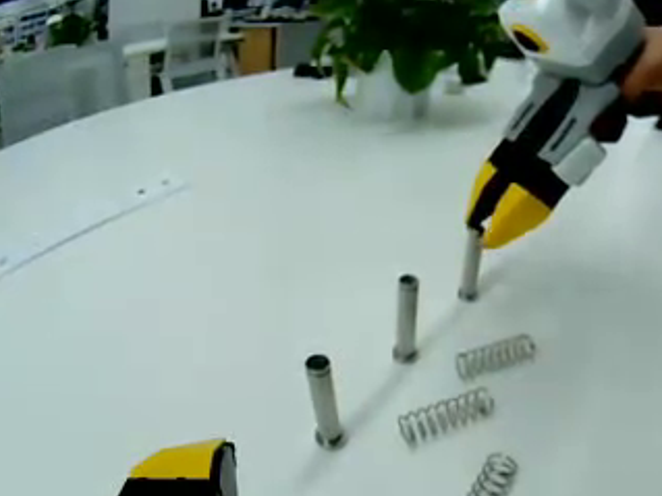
how far between the spot at (x=173, y=254) and the springs @ (x=445, y=411)
Answer:
28.0 cm
Would you say the spot at (x=445, y=198) or the springs @ (x=445, y=411) is farther from the camera?
Answer:
the spot at (x=445, y=198)
Let me know whether the spot at (x=173, y=254) is farther from the camera than 80 cm.
Answer:
no
Measure the spot at (x=621, y=418) to the spot at (x=480, y=304), straight line.
Answer:
13.7 cm
camera to the spot at (x=621, y=418) longer than camera to the spot at (x=480, y=304)?
Answer:
no
Which of these two is further from the camera: the spot at (x=631, y=347), the spot at (x=565, y=447)?
Answer:
the spot at (x=631, y=347)
Report the depth value at the spot at (x=573, y=395).
Answer:
22.9 cm
